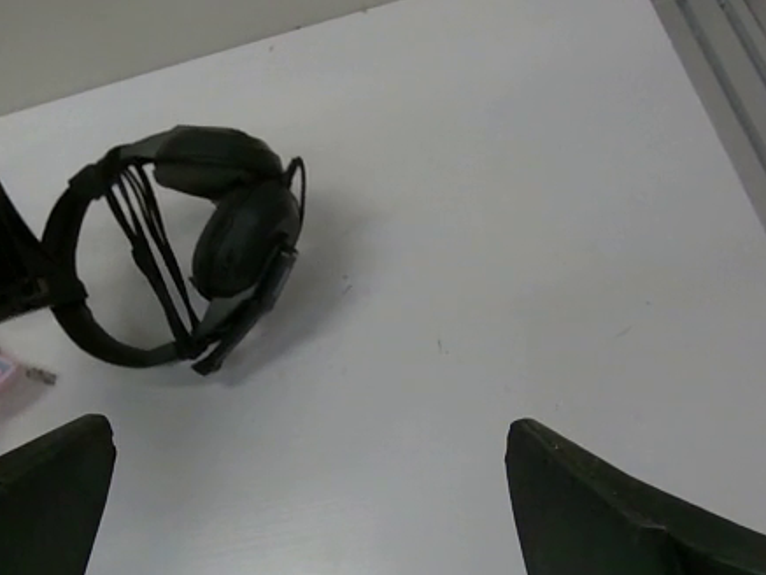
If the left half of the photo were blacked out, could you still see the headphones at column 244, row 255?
No.

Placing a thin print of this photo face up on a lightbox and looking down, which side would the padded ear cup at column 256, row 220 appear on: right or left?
Left.

